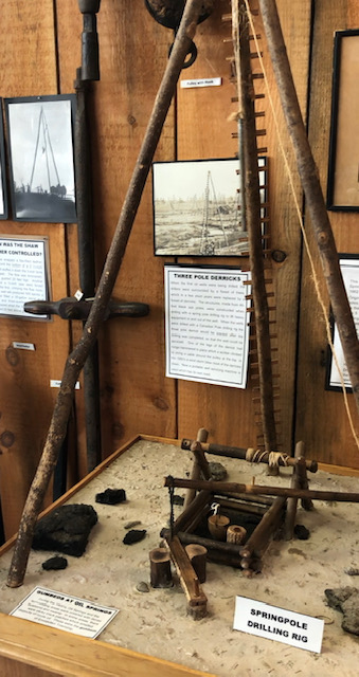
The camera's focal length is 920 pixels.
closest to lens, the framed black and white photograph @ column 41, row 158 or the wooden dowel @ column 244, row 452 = the wooden dowel
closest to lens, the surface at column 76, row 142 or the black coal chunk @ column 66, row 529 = the black coal chunk @ column 66, row 529
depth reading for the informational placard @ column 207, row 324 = 1.99 meters
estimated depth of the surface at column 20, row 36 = 2.01 meters
